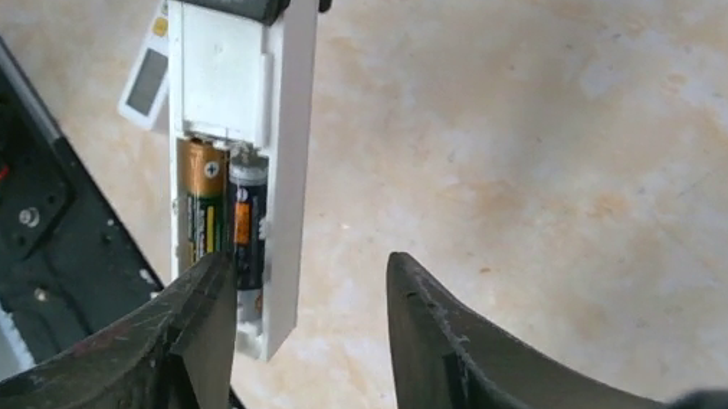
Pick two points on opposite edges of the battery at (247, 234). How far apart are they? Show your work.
True size ≈ 4.2 cm
Endpoints: (247, 151), (247, 316)
Apparent size = 316 − 151 = 165 px
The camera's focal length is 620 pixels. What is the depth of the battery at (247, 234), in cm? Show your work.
Distance = focal length × true size ÷ apparent size = 620 × 4.2 ÷ 165 = 15.8 cm
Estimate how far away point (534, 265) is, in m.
0.28
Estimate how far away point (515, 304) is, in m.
0.28
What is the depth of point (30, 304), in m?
0.43
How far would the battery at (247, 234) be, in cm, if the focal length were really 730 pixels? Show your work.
Distance = focal length × true size ÷ apparent size = 730 × 4.2 ÷ 165 = 18.6 cm
